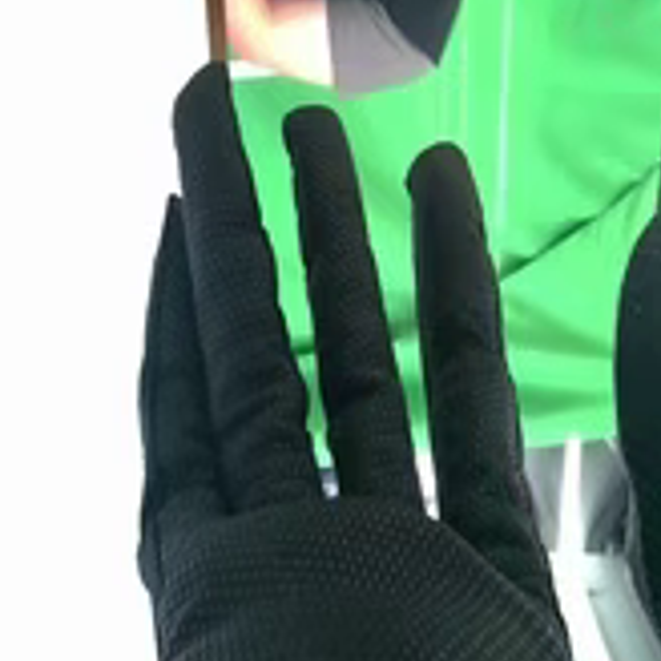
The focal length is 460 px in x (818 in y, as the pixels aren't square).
Operator: Find the depth of the point at (610,26). Measure in meters. A rough figure will do. Format: JSON
Robot: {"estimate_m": 1.3}
Operator: Tell me the distance from the camera to the point at (598,352). Measure in meters. A rough figure will do. Format: JSON
Robot: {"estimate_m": 1.4}
Operator: What depth would a depth sensor at the camera report for the point at (586,554)? Measure in meters. A rough figure will do. Format: JSON
Robot: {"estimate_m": 2.7}
